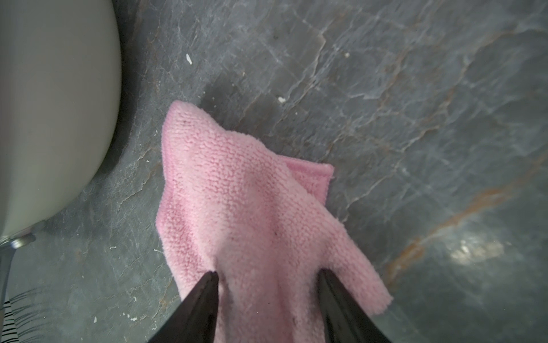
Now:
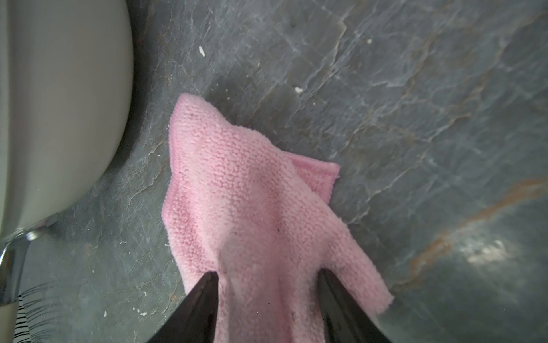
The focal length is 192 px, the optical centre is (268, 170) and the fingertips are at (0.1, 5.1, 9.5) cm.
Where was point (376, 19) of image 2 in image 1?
[352, 33]
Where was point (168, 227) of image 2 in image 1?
[163, 236]
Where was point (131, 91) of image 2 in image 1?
[119, 97]
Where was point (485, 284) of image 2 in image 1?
[453, 287]
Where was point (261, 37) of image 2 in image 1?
[246, 48]
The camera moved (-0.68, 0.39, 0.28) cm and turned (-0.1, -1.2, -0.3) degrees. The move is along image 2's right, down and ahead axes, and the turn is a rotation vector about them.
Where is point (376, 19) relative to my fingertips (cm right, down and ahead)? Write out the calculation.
In image 1: (352, 33)
Lens distortion: small
Corrected for the turn = (352, 33) rotated by (0.1, 1.2, 0.3) degrees = (358, 32)
Shift in x = 358 - 376 = -18 px
Pixels from centre = 358 - 268 = 90 px
Depth = (focal length * move right - pixels from centre * move ahead) / shift = (192 * (-0.68) - 90 * 0.28) / (-18) = (-130.56 - 25.2) / (-18) = -155.76 / (-18) = 8.7 cm
Right of the camera ≈ 4.9 cm
Down from the camera ≈ -6.4 cm
From the fingertips = (right, down, depth) - fingertips = (4.9, -6.4, 8.7) - (0.1, 5.1, 9.5) = (4.8, -11.5, -0.8) cm
Is that point where the fingertips would close? no
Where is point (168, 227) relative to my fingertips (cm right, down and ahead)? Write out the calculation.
In image 1: (163, 236)
Lens distortion: small
Corrected for the turn = (163, 236) rotated by (0.1, 1.2, 0.3) degrees = (168, 234)
Shift in y = 234 - 227 = 7 px, too small to triangulate
Depth ≈ 12.3 cm
Right of the camera ≈ -6.4 cm
Down from the camera ≈ 3.4 cm
From the fingertips = (right, down, depth) - fingertips = (-6.4, 3.4, 12.3) - (0.1, 5.1, 9.5) = (-6.5, -1.7, 2.8) cm
Is that point where the fingertips would close? no
